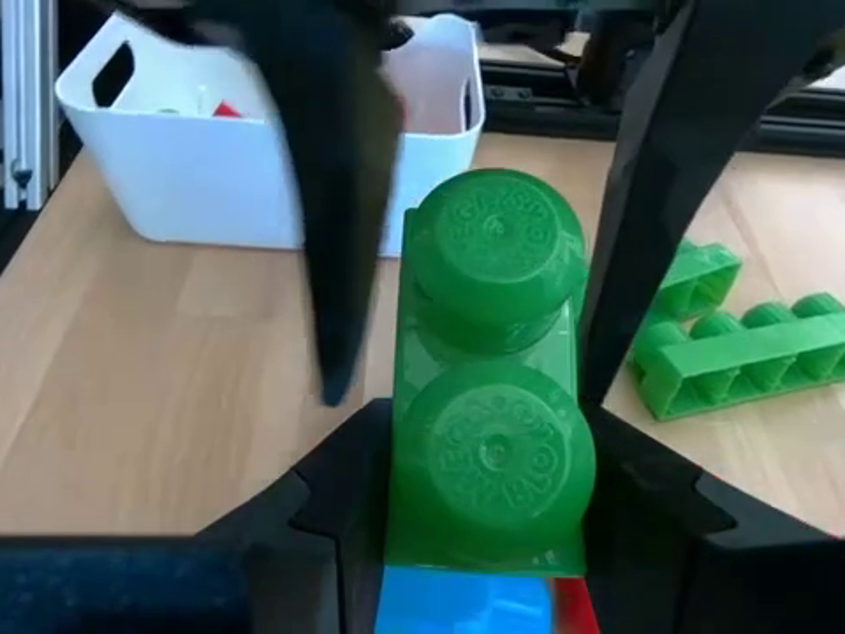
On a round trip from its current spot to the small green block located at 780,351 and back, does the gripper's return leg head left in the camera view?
yes
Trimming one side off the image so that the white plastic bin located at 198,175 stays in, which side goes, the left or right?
right
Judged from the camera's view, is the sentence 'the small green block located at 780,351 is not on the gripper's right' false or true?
false
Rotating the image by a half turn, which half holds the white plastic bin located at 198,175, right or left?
right
